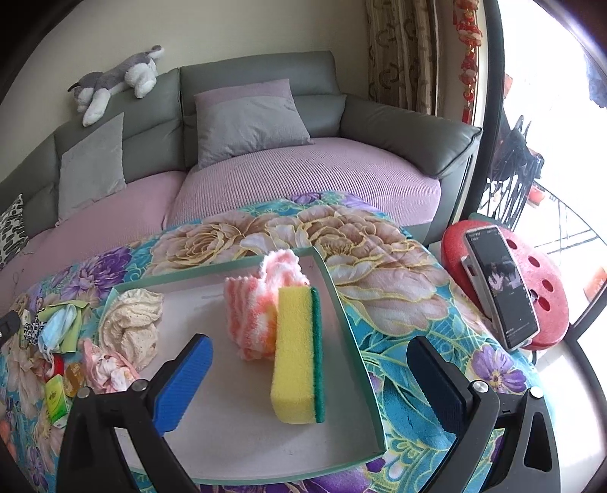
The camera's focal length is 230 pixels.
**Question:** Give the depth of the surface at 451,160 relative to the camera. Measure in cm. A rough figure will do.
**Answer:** The camera is 59 centimetres from the surface at 451,160.

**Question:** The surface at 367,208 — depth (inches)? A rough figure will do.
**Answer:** 16 inches.

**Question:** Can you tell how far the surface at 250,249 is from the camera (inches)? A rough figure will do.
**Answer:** 13 inches from the camera.

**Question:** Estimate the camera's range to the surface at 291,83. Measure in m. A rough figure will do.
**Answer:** 0.84 metres, roughly.

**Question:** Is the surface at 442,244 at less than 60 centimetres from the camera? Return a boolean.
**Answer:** True

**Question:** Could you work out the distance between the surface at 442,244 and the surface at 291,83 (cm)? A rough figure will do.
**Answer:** Estimated: 101 centimetres.

